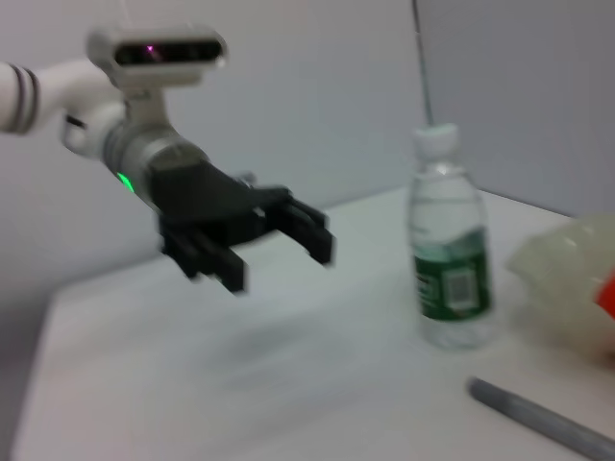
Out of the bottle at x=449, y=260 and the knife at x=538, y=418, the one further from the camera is the bottle.
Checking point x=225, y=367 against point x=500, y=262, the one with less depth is point x=225, y=367.
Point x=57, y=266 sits 0.80 m from the camera.
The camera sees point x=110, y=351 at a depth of 0.58 m.
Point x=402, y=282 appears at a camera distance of 0.60 m.
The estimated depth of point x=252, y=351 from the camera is 0.53 m.
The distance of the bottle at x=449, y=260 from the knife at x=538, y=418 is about 0.12 m.
